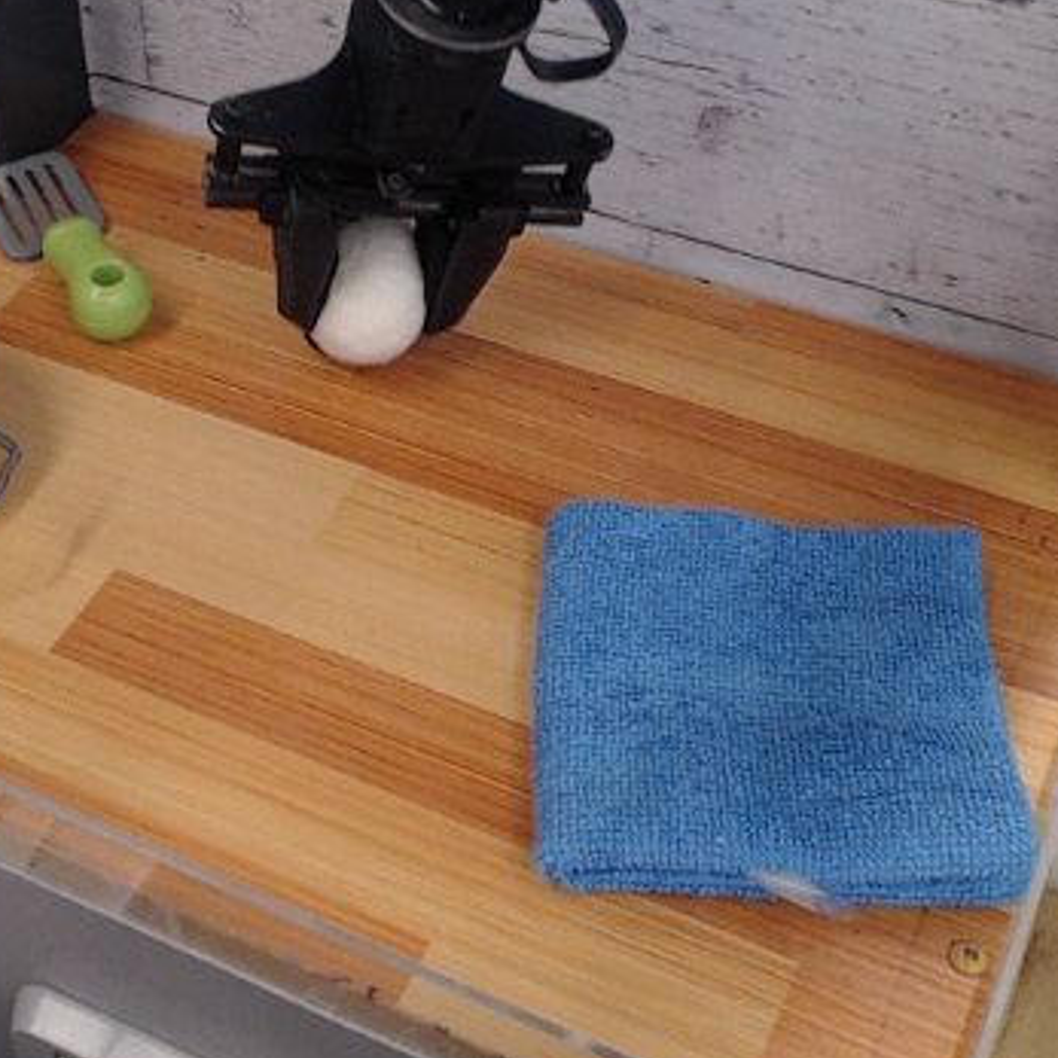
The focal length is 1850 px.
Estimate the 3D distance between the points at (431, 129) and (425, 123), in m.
0.003
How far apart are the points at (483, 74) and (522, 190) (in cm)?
4.8
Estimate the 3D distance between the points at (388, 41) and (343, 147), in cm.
3.2
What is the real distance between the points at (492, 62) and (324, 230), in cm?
6.3
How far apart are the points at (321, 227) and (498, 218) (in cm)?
4.5
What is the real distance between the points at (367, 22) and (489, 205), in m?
0.055
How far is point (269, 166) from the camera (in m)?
0.466
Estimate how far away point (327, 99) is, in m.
0.458
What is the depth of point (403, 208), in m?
0.476
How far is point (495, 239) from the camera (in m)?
0.475
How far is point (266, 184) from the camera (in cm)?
46.3
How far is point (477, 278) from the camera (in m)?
0.488
